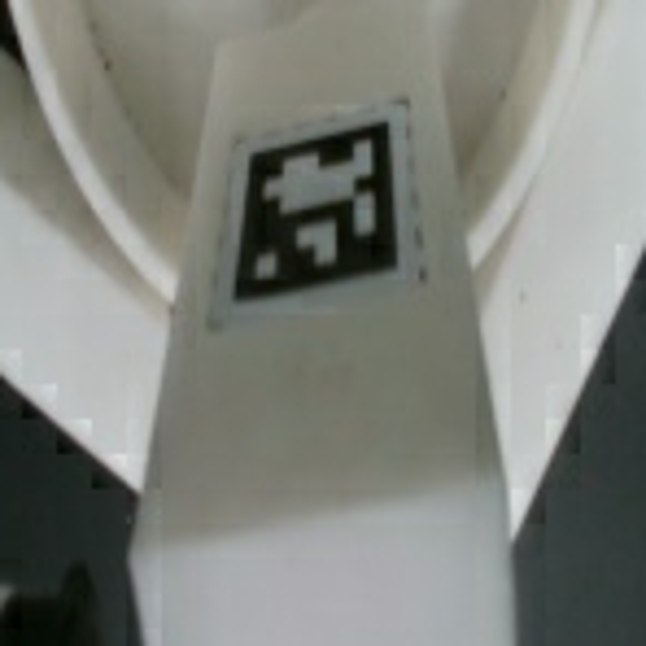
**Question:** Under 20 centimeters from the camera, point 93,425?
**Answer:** yes

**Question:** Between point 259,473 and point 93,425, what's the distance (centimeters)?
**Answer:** 7.3

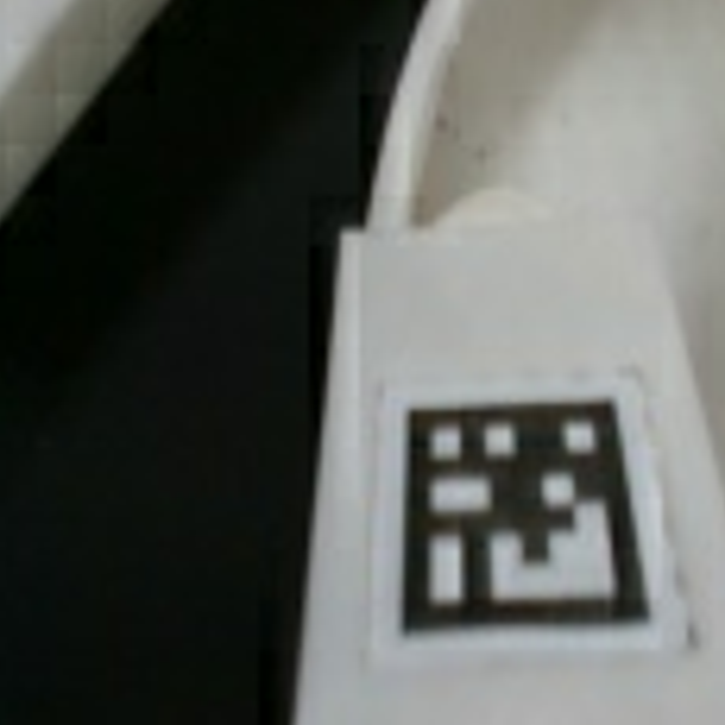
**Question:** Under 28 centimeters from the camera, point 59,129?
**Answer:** yes

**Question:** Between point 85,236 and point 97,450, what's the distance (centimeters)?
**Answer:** 2.0

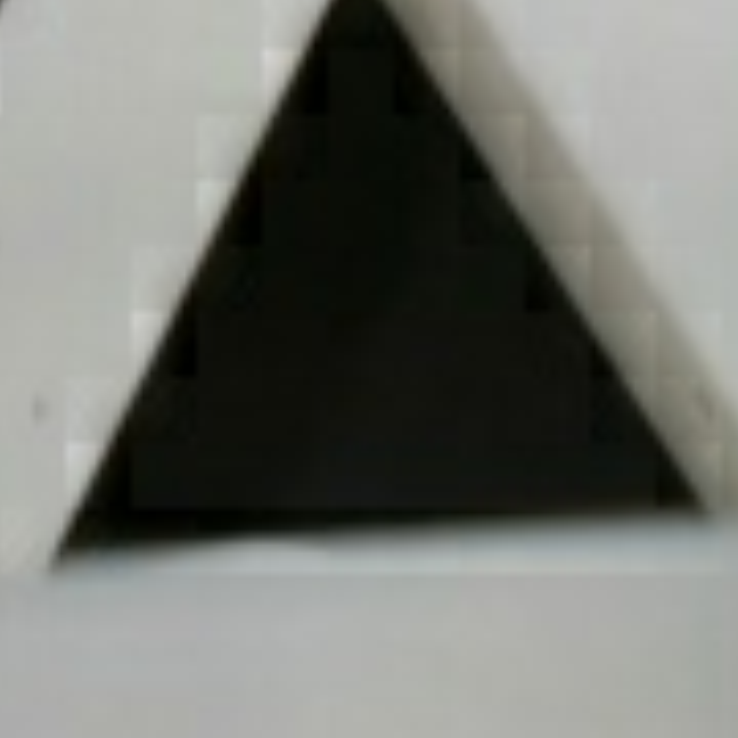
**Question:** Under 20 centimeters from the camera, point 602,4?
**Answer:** yes

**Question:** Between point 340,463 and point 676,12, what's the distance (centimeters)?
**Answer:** 4.4

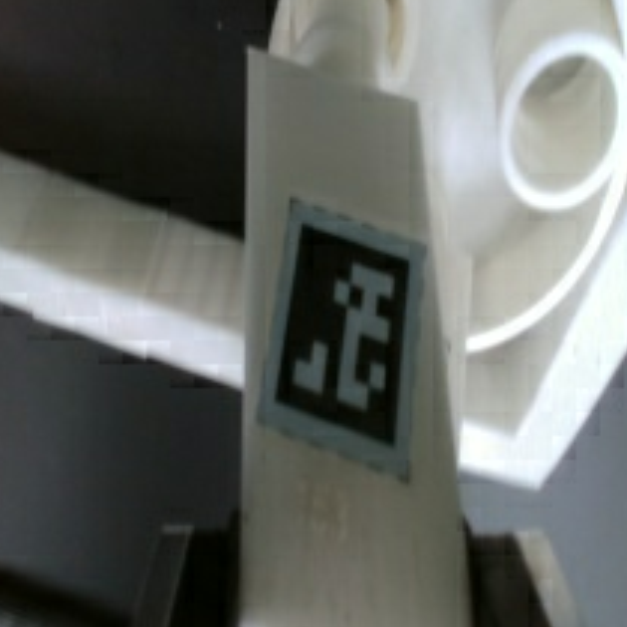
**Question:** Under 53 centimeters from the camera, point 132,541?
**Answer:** yes

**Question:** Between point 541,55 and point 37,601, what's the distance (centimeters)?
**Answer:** 50.2

